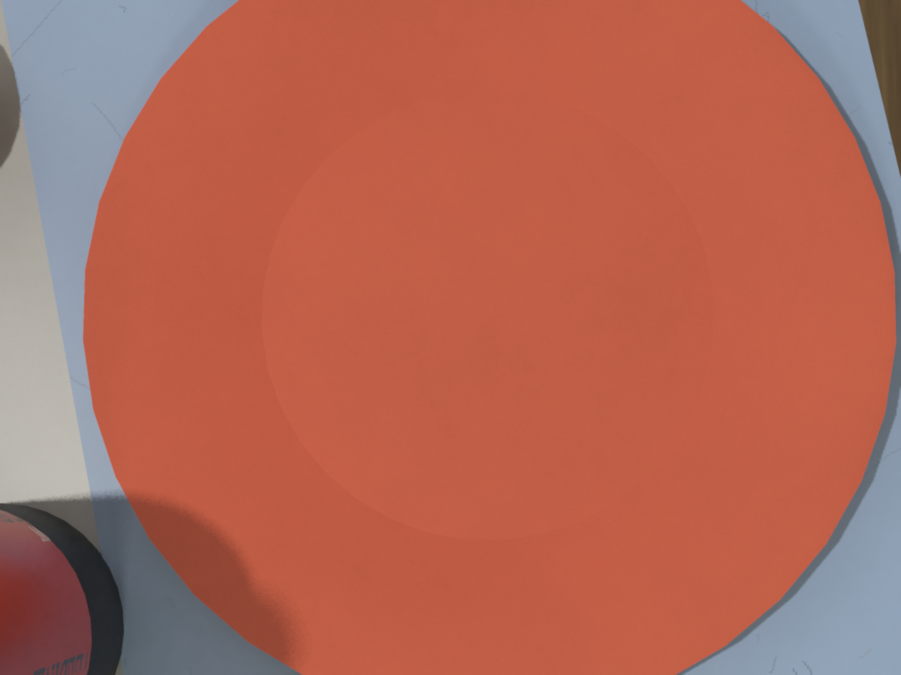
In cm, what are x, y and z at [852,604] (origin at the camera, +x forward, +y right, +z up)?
(48.2, 12.0, -8.0)

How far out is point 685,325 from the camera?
488 mm

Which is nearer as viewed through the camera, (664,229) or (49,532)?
(49,532)

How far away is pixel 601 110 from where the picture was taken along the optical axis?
1.622 feet

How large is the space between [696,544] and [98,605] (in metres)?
0.173

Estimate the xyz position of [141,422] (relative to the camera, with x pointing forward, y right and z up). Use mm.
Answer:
(476, -91, -25)

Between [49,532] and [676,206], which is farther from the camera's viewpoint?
[676,206]

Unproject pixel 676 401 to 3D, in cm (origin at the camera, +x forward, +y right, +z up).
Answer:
(48.6, 6.8, -1.9)

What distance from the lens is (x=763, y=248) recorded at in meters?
0.484

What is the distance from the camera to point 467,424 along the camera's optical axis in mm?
487

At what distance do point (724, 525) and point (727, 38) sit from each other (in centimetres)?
14.5

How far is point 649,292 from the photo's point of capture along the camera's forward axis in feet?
1.606

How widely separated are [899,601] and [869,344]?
0.256ft

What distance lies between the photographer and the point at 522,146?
19.48 inches

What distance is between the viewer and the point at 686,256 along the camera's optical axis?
49.0cm

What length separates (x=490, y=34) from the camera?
49.3cm

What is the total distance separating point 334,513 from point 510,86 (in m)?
0.141

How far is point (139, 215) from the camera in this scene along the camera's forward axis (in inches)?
19.00

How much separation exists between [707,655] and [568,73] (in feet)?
0.585

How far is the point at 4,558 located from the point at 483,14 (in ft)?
0.706
